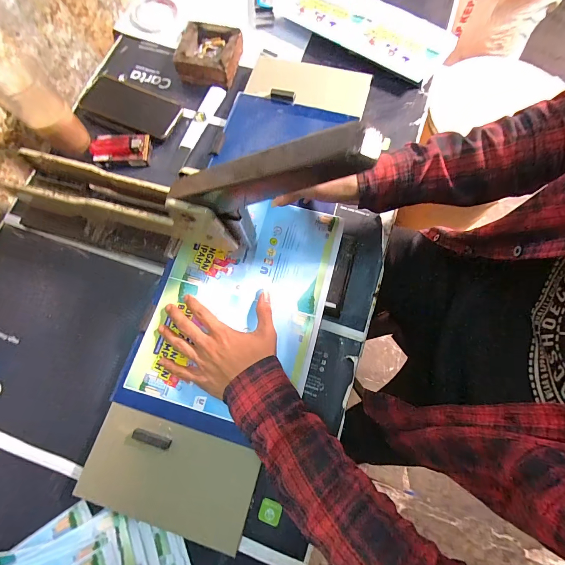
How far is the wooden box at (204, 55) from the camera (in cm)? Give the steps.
Edges: (175, 50), (239, 61)
True size ~ 11.6 cm
Size in the image = sqrt((239 - 175)**2 + (61 - 50)**2) = 65 px
Focal length ~ 300 px
Depth = focal length * true size / size in the image = 300 * 11.6 / 65 = 53.5 cm
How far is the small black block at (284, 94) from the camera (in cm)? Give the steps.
Edges: (269, 93), (295, 98)
True size ~ 4.2 cm
Size in the image = sqrt((295 - 269)**2 + (98 - 93)**2) = 26 px
Depth = focal length * true size / size in the image = 300 * 4.2 / 26 = 48.5 cm
